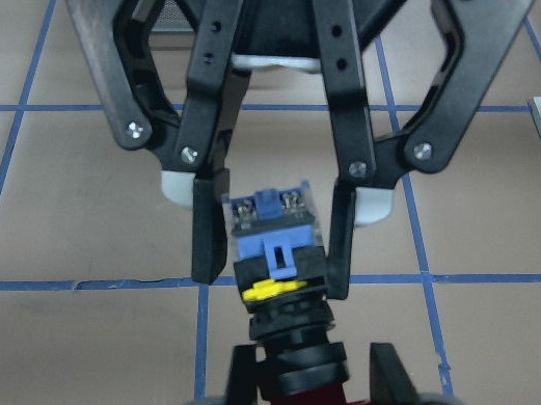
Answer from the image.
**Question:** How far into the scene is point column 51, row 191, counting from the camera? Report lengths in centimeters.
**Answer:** Depth: 55.7 cm.

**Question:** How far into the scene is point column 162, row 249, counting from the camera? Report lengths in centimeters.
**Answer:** Depth: 52.7 cm.

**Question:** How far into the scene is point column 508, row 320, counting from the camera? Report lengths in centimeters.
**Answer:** Depth: 50.3 cm.

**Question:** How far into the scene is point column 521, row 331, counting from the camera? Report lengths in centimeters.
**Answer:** Depth: 49.8 cm.

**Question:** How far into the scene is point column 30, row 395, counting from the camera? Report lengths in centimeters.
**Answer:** Depth: 44.9 cm.

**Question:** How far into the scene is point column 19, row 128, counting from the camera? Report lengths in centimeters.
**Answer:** Depth: 59.9 cm.

